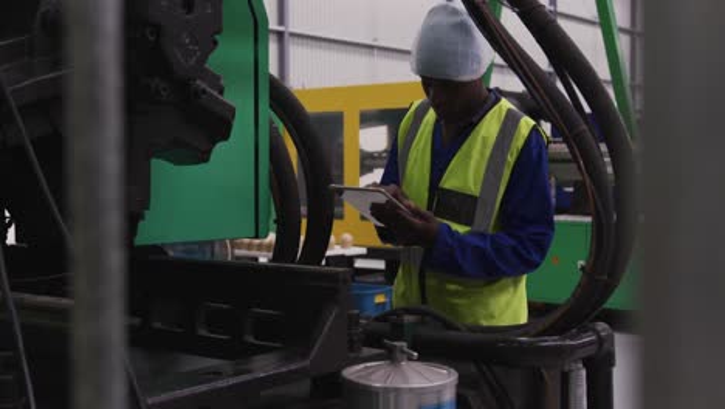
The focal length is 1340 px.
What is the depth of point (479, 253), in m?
3.367
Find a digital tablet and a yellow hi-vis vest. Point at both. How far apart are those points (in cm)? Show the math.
Digital tablet: pixel (366, 199), depth ≈ 347.9 cm
Yellow hi-vis vest: pixel (463, 211), depth ≈ 352.2 cm
Offset across the image ≈ 25.8 cm
Depth offset = 352.2 - 347.9 = 4.3 cm
Total distance = sqrt(offset across the image^2 + depth offset^2) = sqrt(25.8^2 + 4.3^2) = 26.2 cm
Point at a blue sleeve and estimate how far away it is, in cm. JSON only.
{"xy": [515, 225], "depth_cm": 346.5}
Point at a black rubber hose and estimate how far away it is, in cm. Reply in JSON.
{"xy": [310, 171], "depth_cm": 331.8}
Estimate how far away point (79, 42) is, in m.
1.826
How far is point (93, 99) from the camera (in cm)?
182.6
